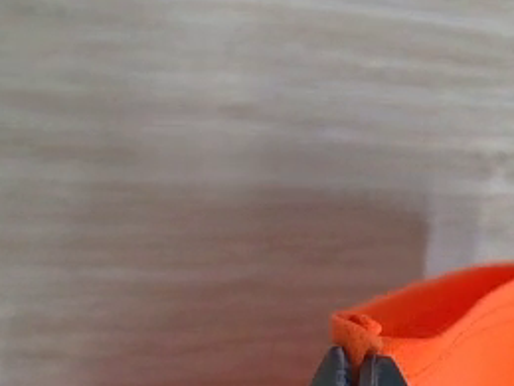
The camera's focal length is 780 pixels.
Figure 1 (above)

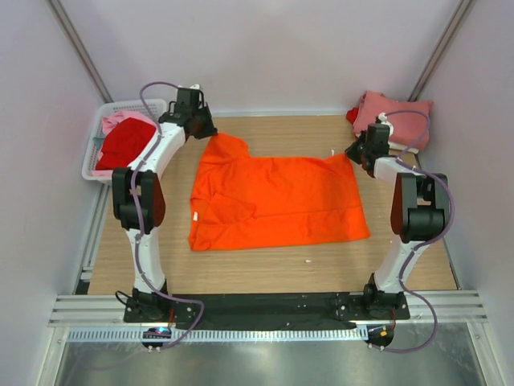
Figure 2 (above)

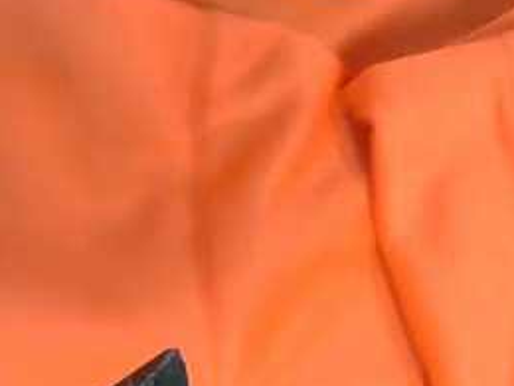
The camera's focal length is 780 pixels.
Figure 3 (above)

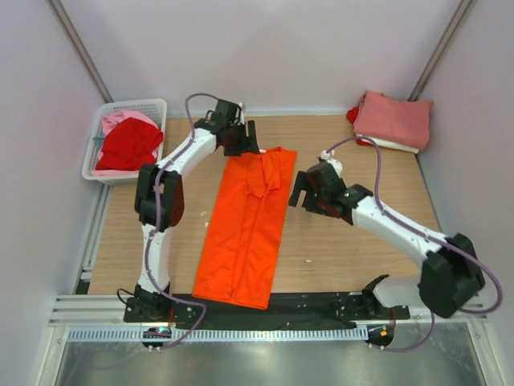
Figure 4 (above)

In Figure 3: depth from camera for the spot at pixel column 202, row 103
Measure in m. 0.202
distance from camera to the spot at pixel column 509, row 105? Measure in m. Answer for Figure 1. 0.301
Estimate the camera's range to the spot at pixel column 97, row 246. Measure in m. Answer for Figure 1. 0.269
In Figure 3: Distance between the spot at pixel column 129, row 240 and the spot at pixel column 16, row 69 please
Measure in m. 0.047
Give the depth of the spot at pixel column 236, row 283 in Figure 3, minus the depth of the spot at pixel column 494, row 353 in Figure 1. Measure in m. -0.061
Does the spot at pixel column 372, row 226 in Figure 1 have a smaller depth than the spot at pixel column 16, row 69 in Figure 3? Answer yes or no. No
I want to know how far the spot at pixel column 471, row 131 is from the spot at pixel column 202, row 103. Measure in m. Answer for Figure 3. 0.070
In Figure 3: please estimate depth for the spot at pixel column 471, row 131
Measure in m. 0.204
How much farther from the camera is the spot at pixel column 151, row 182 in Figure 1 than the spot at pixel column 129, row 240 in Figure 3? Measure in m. 0.071
